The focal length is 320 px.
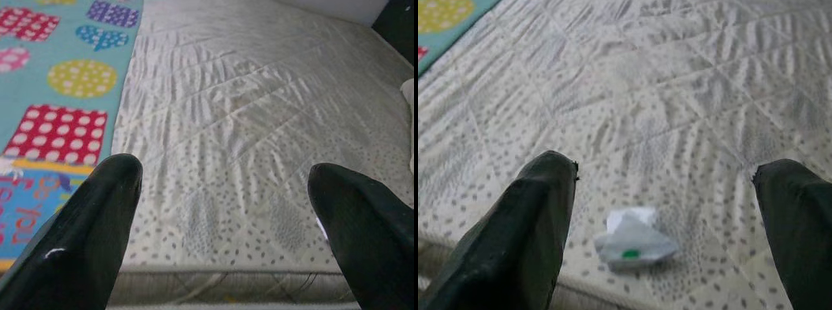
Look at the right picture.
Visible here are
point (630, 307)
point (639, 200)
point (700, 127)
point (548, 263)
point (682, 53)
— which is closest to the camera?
point (548, 263)

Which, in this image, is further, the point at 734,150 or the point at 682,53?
the point at 682,53

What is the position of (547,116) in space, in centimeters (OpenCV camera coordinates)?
(-11.3, -5.6, 47.8)

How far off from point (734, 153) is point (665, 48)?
0.825 feet

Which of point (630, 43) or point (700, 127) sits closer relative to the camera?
point (700, 127)

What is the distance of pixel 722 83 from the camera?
531mm

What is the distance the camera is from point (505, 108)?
48.6 centimetres

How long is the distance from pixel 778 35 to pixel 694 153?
14.31 inches

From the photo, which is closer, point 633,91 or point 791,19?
point 633,91

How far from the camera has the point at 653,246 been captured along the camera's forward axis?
0.323 m

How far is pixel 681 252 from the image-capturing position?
359 mm

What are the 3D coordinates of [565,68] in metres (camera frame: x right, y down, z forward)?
(-0.100, -0.144, 0.543)

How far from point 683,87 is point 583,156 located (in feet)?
0.688

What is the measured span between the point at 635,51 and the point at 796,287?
1.788 feet

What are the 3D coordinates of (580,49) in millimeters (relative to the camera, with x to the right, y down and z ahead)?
(-78, -187, 575)

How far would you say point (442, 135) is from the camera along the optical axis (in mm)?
455

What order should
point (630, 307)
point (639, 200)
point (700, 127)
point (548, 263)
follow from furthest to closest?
point (700, 127)
point (639, 200)
point (630, 307)
point (548, 263)

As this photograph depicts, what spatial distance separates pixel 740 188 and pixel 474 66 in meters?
0.463

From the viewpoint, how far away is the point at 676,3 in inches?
26.84

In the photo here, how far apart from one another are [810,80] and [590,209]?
446 mm

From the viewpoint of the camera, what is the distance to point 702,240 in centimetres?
36.8

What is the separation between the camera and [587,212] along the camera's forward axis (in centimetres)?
38.7

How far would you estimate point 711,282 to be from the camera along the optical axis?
1.117 feet
